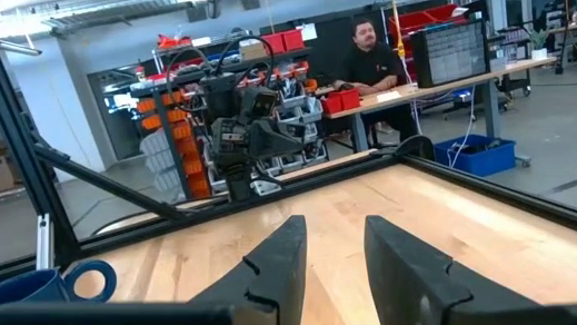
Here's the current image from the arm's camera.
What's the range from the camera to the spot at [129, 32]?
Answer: Approximately 17.4 ft.
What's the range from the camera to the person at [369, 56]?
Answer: Approximately 8.6 ft.
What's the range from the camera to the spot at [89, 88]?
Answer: Approximately 17.4 ft.
